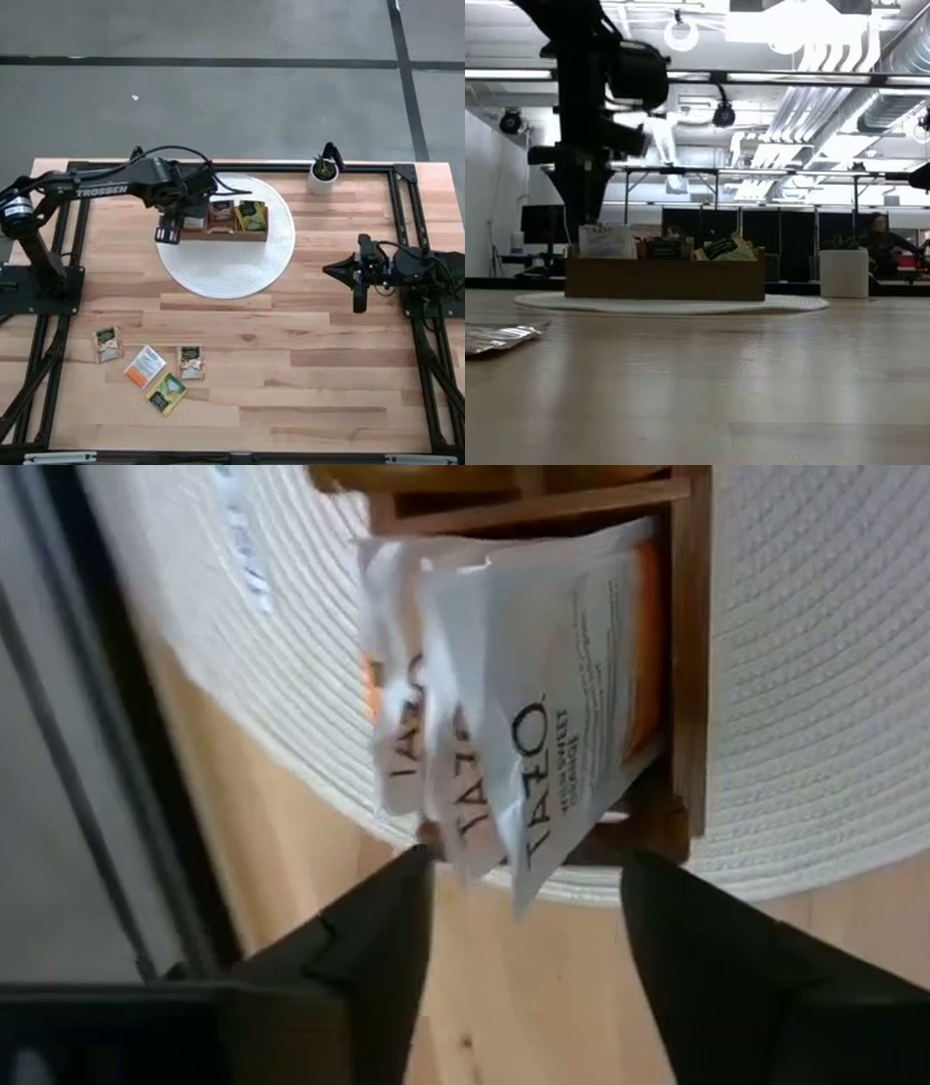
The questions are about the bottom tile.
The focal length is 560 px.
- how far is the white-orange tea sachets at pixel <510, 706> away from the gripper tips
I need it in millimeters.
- 35 millimeters.
